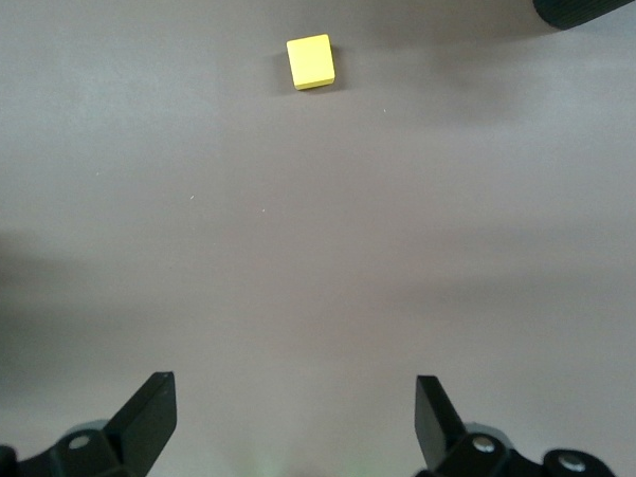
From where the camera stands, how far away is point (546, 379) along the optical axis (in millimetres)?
625

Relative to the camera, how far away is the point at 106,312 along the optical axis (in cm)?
60.5

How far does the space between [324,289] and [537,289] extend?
31.2 centimetres

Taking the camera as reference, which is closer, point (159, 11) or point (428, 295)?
point (159, 11)

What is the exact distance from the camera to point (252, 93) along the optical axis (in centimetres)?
53.4

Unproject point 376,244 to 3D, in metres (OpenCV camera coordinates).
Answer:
(0.082, 0.009, 0.578)

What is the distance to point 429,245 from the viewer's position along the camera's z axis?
0.578 meters

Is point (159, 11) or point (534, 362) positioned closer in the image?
point (159, 11)

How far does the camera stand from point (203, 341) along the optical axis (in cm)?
61.4

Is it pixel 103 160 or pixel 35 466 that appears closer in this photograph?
pixel 35 466

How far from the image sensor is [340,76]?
52.8 cm

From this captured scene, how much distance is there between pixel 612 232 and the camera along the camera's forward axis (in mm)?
571

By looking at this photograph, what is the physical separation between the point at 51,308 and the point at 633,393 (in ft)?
2.951

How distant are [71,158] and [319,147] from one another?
334 millimetres

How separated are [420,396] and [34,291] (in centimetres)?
63.8

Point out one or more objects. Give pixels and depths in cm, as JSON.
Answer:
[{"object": "block", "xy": [311, 62], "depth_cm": 47.8}]

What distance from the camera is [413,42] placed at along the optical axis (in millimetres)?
518

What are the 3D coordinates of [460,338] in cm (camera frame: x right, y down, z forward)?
(21.5, 15.1, 61.0)
